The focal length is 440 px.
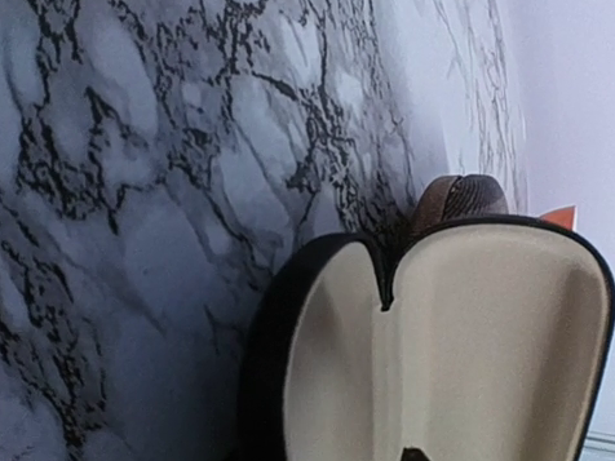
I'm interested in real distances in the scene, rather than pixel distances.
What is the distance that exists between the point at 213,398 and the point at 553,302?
0.275 ft

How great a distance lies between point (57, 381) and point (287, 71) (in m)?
0.081

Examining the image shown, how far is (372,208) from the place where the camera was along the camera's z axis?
0.138 metres

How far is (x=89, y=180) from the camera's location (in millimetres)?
62

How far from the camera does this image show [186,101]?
0.076 meters

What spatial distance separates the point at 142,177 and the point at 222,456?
0.064m

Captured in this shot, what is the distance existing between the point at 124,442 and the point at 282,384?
34mm

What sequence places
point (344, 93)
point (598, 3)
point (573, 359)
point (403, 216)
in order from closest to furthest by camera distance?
point (573, 359) < point (344, 93) < point (403, 216) < point (598, 3)

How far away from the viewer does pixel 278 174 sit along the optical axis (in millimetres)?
99

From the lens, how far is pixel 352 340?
0.343 ft

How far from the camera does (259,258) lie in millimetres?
96

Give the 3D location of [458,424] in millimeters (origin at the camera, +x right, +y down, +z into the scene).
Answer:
(45, 59, 118)

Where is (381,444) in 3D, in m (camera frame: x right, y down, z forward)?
(0.023, 0.066, 0.122)

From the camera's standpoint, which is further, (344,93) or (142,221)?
(344,93)

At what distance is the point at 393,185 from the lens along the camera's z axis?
148 mm

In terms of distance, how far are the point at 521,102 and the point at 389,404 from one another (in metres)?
0.356

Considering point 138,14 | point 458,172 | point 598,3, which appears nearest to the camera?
point 138,14

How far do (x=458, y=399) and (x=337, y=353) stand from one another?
45mm

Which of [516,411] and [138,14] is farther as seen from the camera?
[516,411]

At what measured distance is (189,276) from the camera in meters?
0.080

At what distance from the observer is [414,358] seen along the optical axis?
0.385 ft

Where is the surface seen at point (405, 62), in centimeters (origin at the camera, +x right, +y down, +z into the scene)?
(3.6, -6.2, 15.0)
